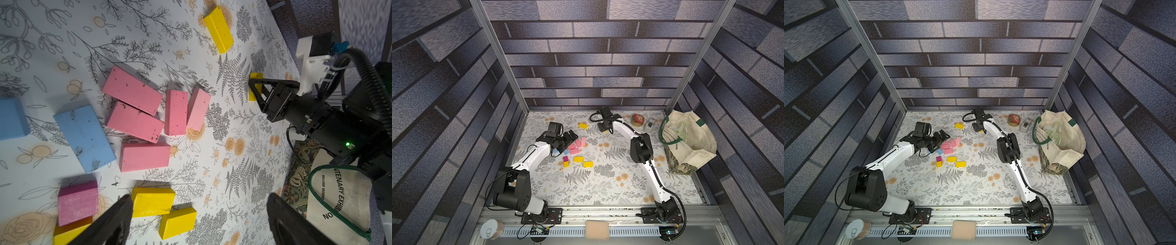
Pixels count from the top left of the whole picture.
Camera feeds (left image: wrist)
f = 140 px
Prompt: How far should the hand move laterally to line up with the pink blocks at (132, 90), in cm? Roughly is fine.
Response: 7 left

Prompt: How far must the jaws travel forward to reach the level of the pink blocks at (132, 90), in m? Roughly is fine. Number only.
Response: 0.09

